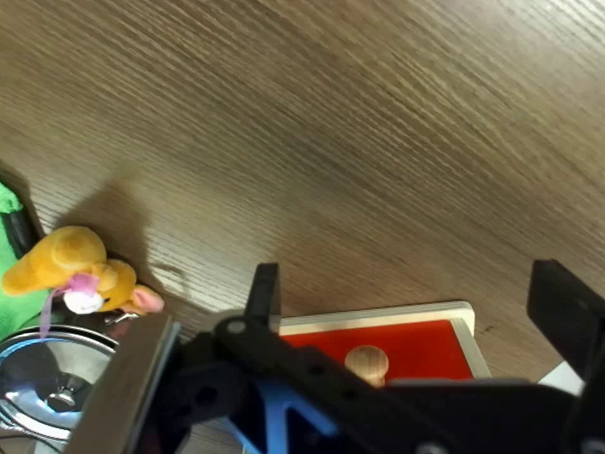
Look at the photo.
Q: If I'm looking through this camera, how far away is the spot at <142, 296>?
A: 29.1 cm
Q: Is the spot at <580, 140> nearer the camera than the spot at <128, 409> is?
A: Nope
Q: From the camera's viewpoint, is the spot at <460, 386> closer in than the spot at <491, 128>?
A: Yep
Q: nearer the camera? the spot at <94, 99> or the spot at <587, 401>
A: The spot at <587, 401>
